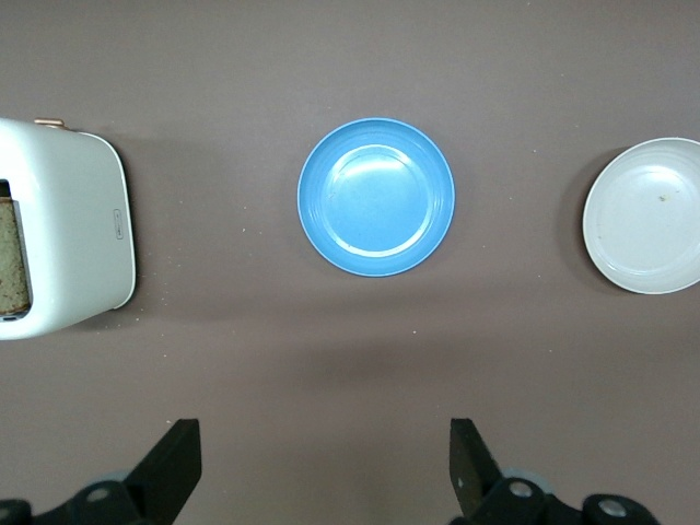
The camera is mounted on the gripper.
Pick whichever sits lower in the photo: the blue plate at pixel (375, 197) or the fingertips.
the fingertips
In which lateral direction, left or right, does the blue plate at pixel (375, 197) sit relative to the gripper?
right
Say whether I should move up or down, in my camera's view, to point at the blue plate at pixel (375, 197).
up
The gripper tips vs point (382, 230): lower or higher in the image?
lower
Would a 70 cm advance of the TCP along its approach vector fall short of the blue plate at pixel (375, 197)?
no
